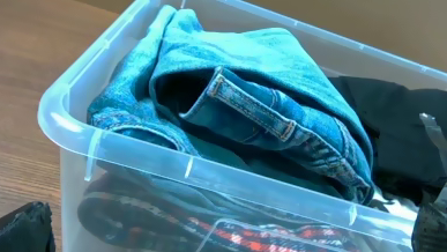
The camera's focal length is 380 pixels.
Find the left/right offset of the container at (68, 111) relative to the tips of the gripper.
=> 8.0 centimetres left
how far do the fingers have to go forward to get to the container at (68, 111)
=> approximately 8.6 centimetres
